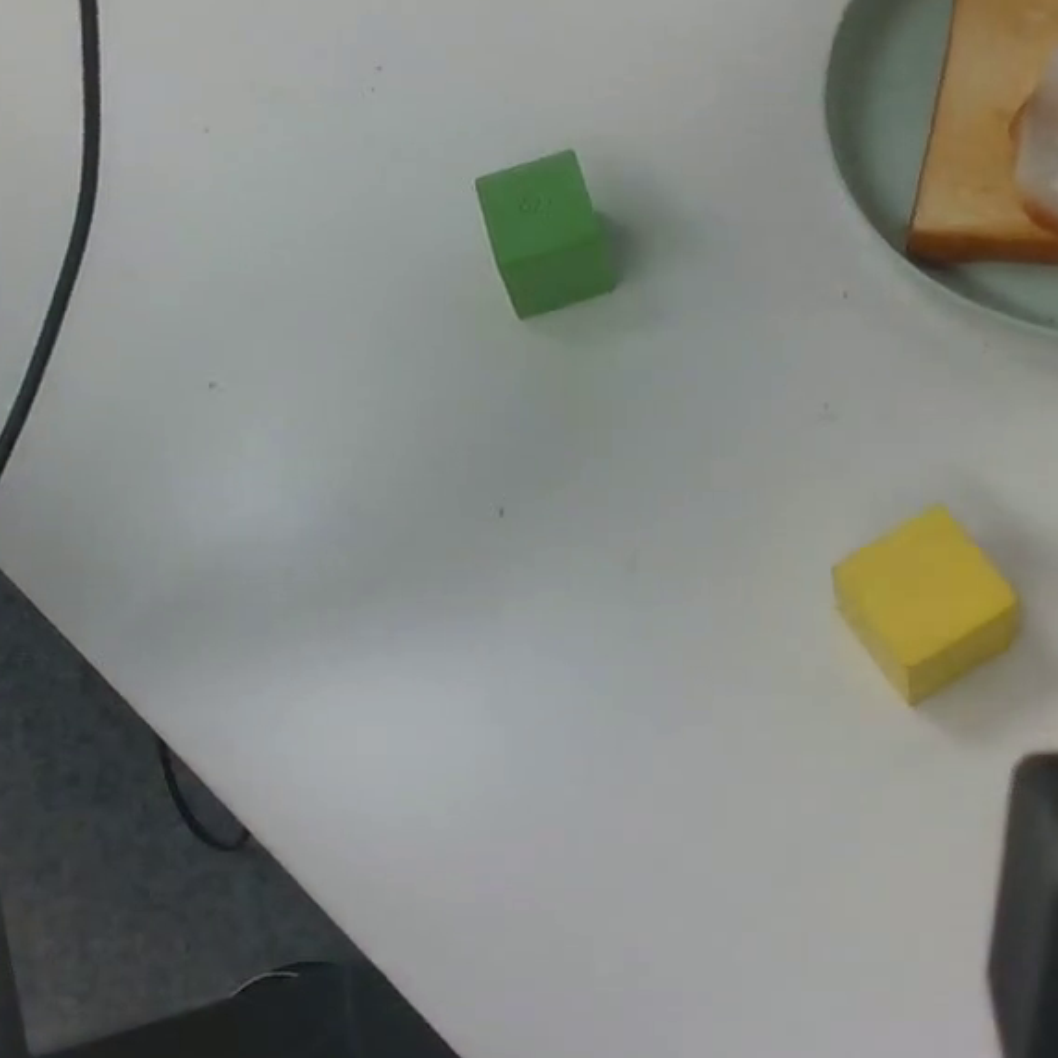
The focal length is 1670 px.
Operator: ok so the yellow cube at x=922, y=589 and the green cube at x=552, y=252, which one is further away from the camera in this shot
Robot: green cube
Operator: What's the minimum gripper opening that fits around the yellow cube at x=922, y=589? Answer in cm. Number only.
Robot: 4
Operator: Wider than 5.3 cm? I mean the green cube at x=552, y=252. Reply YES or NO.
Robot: NO
